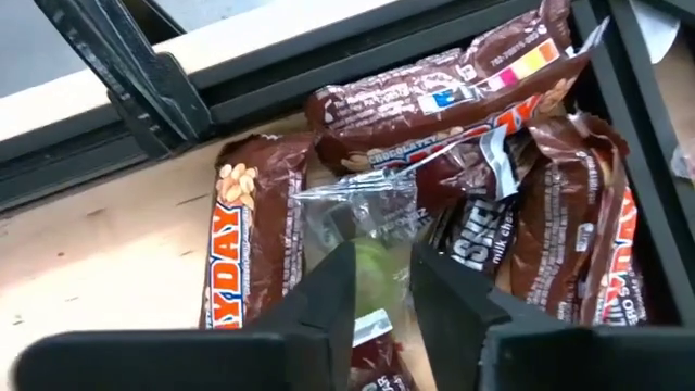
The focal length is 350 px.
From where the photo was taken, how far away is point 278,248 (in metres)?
0.11

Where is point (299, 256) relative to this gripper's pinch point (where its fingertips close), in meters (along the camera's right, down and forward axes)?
(-0.029, 0.002, 0.007)

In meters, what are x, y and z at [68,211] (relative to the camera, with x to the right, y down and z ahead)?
(-0.111, 0.006, 0.136)

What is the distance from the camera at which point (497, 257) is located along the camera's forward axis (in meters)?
0.13

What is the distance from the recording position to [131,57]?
0.321ft

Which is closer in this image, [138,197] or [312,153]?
[312,153]

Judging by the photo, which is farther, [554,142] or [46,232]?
[46,232]

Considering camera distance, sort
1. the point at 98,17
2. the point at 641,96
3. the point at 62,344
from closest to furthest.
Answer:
1. the point at 62,344
2. the point at 98,17
3. the point at 641,96

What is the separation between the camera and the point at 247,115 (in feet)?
0.39

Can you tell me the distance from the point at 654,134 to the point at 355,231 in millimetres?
108

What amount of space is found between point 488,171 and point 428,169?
2.0 cm

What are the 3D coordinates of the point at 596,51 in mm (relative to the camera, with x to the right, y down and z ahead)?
(81, -48, 116)

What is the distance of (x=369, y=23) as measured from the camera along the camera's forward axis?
11.9 cm

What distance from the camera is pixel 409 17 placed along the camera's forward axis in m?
0.12

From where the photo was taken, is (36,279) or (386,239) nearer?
(386,239)

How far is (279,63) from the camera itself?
0.12 meters

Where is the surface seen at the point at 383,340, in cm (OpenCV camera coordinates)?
(1.0, 4.8, 11.5)

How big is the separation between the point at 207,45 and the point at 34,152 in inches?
2.84

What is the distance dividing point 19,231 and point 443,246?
0.16 m

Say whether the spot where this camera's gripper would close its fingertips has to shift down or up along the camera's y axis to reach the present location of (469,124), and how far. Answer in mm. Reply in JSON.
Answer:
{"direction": "up", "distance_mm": 40}

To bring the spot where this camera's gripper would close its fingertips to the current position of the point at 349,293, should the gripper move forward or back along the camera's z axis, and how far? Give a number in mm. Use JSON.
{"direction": "back", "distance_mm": 27}

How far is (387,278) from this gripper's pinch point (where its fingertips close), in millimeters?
8

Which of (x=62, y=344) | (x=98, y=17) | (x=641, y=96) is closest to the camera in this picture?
(x=62, y=344)

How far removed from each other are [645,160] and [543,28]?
5.6cm

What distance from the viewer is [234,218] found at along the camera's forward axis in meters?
0.12

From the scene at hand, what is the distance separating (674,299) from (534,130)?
7.9 cm

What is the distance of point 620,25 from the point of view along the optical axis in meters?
0.12
